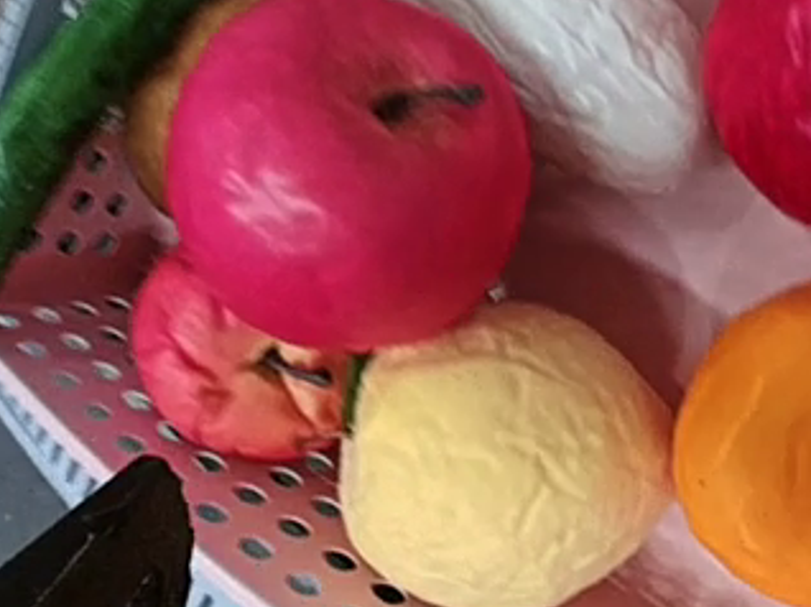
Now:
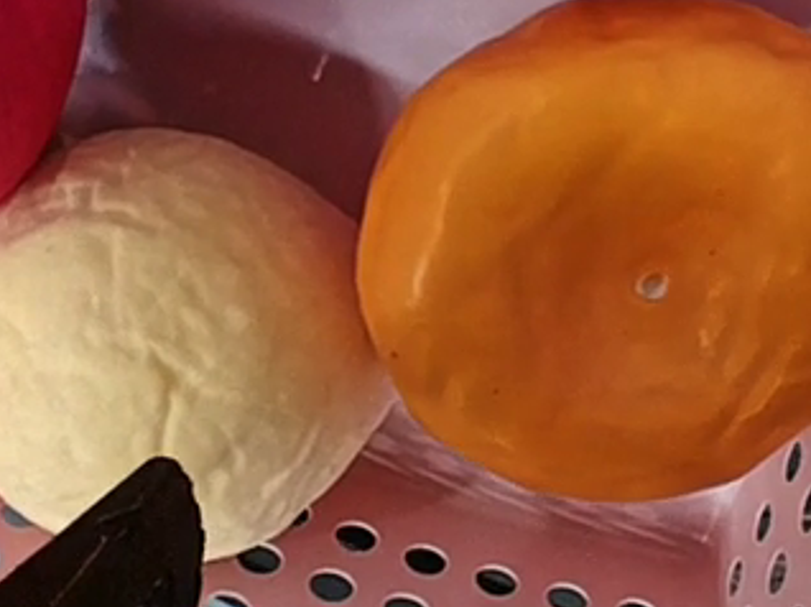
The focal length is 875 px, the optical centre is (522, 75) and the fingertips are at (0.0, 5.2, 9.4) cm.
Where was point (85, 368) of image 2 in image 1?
[487, 458]
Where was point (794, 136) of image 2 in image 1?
out of view
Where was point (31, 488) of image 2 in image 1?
[406, 535]
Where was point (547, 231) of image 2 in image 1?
out of view
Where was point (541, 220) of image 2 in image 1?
out of view
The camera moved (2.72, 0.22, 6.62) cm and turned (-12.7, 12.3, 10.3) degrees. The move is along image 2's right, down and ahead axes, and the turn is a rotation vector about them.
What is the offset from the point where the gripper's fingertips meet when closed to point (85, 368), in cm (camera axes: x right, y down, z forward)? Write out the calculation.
In image 1: (487, 458)
Lens distortion: too large to triangulate
Estimated depth ≈ 10.8 cm
Right of the camera ≈ -6.2 cm
Down from the camera ≈ 4.1 cm
From the fingertips = (right, down, depth) - fingertips = (-6.2, 4.1, 10.8) - (0.0, 5.2, 9.4) = (-6.2, -1.1, 1.4) cm
Between the fingers? no
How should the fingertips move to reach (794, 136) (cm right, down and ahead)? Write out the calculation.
In image 1: out of view, so can't triangulate
Estimated depth ≈ 10.5 cm
Right of the camera ≈ 3.4 cm
Down from the camera ≈ 0.8 cm
From the fingertips = (right, down, depth) - fingertips = (3.4, 0.8, 10.5) - (0.0, 5.2, 9.4) = (3.4, -4.4, 1.1) cm
Between the fingers? no
